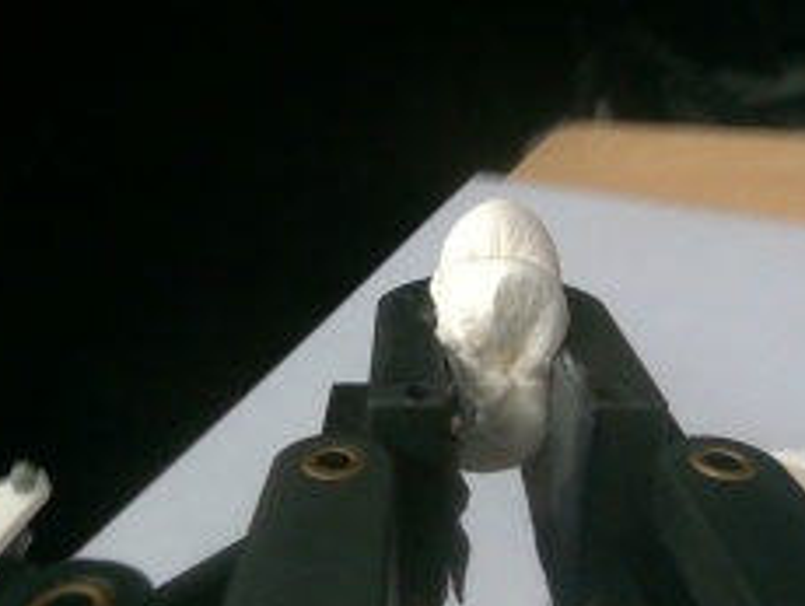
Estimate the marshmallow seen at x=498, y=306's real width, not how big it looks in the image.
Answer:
Approximately 1.6 cm.
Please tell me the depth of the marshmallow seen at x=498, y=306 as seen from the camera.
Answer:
Approximately 9.1 cm.
